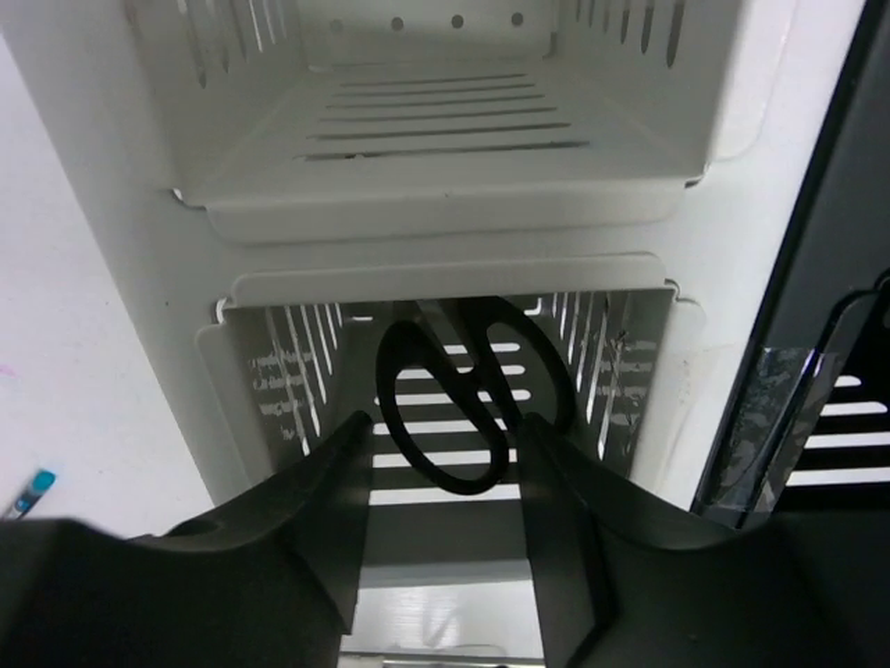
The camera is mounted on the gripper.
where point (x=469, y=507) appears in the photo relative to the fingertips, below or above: below
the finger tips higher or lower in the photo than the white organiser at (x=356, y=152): lower
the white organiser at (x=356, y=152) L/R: left
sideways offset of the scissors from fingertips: left 1 cm
